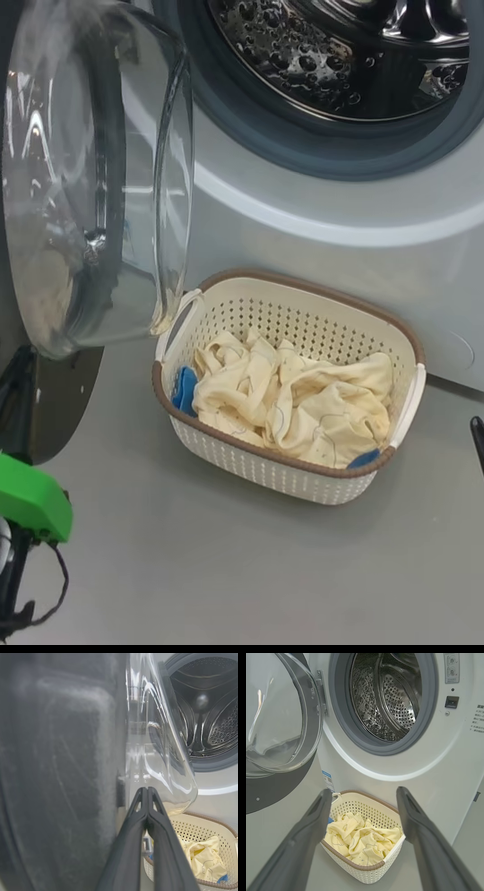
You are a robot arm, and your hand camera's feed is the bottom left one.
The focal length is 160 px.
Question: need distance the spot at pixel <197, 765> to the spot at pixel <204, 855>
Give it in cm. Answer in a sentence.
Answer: Measured point to point, the spot at pixel <197, 765> and the spot at pixel <204, 855> are 26.0 centimetres apart.

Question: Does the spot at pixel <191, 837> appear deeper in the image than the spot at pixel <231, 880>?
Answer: Yes.

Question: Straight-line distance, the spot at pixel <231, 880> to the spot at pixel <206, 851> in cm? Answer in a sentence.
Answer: The segment joining the spot at pixel <231, 880> and the spot at pixel <206, 851> has a length of 9.0 centimetres.

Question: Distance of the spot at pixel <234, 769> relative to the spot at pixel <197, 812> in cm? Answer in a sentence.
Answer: The spot at pixel <197, 812> and the spot at pixel <234, 769> sit about 19.4 centimetres from each other.

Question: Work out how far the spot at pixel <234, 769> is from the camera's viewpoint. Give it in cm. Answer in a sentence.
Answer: The camera sees the spot at pixel <234, 769> at a depth of 41.8 centimetres.

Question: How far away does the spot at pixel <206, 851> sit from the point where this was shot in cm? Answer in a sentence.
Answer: Relative to the camera, the spot at pixel <206, 851> sits at a depth of 43.6 centimetres.

